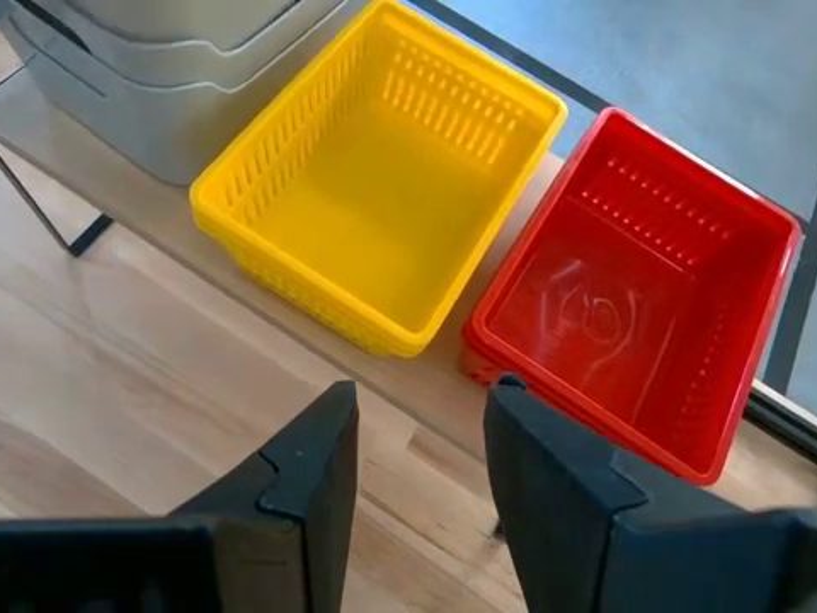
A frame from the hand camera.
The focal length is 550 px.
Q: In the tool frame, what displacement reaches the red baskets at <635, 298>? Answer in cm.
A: Move the gripper 13.8 cm right, 4.9 cm down and 19.9 cm forward.
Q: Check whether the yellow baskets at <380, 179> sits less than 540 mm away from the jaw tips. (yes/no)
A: Yes.
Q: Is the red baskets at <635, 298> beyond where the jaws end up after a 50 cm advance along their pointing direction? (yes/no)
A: No.
